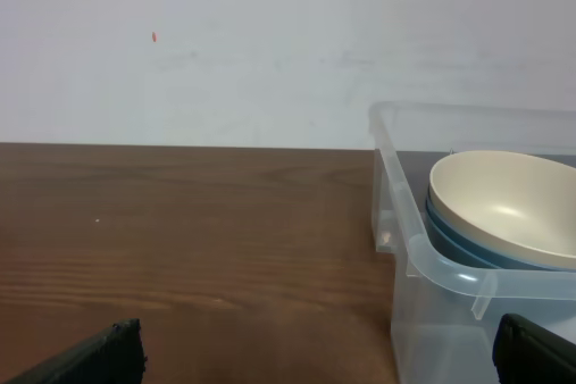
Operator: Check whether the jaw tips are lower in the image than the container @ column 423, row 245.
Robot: yes
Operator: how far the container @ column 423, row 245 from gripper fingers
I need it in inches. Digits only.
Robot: 4
